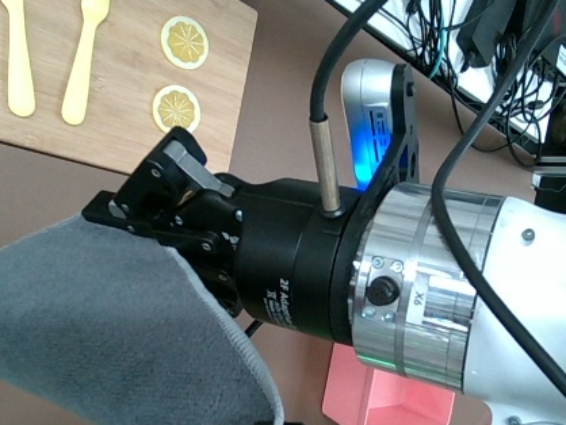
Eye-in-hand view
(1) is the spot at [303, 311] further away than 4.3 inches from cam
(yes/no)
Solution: yes
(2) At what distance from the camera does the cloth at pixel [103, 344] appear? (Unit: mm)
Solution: approximately 213 millimeters
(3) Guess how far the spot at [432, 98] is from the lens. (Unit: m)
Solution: approximately 1.033 meters
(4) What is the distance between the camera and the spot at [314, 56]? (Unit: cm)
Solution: approximately 80.8 centimeters
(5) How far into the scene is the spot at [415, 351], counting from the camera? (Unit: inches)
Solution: approximately 9.1 inches
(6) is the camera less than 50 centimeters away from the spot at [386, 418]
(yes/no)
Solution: no
